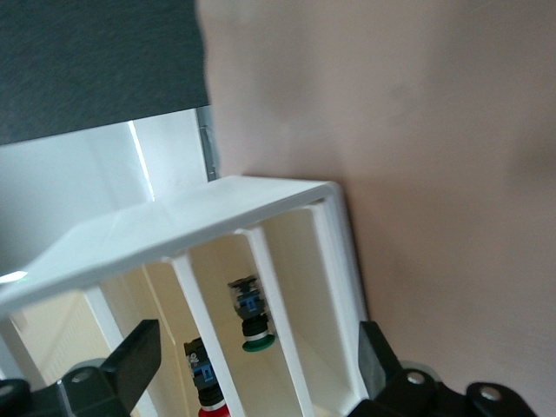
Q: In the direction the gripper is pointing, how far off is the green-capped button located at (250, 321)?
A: Around 21.2 cm forward.
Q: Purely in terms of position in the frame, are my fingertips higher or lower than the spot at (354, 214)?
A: The fingertips are lower in the frame.
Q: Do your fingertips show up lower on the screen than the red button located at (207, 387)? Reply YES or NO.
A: NO.
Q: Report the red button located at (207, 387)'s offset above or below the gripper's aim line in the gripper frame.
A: It's 13.2 cm down.
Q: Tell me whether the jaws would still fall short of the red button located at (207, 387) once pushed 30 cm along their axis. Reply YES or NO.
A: NO
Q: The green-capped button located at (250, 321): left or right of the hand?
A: Left, as far as I can tell.
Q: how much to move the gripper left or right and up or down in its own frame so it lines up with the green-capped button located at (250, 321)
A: Move 2.4 cm left and 8.1 cm down.
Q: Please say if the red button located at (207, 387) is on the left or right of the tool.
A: Should be left.
